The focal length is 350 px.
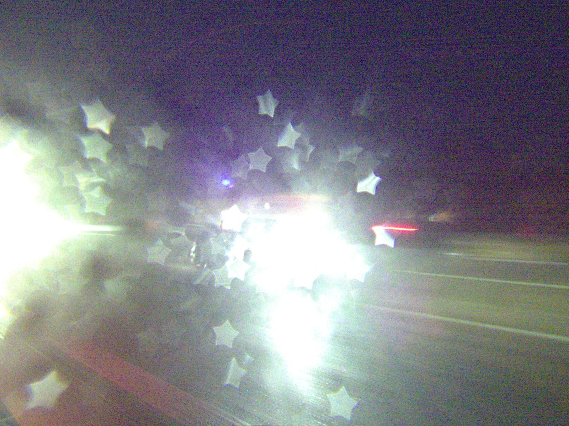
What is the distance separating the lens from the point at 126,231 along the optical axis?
89.3 ft

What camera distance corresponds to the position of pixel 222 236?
933 cm

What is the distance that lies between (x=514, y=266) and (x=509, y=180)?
148 feet

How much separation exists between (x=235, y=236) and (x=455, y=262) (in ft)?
21.3

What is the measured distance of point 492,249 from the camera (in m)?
12.3

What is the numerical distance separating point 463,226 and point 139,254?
12.3 m

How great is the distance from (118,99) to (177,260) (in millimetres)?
8915

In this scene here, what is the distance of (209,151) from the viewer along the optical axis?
88.3 inches

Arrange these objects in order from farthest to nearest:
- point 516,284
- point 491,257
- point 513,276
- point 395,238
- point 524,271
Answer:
1. point 395,238
2. point 491,257
3. point 524,271
4. point 513,276
5. point 516,284

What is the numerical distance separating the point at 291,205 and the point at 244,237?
2338 centimetres

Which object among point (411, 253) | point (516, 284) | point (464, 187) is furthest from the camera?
point (464, 187)

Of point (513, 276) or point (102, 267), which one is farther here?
point (102, 267)

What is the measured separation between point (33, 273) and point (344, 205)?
85.2 ft

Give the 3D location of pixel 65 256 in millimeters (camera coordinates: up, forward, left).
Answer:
(-1696, 13745, 8848)

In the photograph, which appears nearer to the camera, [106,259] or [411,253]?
[106,259]

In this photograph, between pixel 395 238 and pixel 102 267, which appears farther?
pixel 395 238

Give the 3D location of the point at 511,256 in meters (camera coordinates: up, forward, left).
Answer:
(-1.34, 11.85, -7.19)

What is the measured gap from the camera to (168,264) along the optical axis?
1071cm

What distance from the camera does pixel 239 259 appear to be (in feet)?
28.9

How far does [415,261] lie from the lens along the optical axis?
10.8 meters

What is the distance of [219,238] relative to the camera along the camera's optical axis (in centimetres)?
891

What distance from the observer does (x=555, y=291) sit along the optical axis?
22.3ft

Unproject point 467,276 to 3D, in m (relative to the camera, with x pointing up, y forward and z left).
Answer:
(-1.41, 8.49, -4.19)
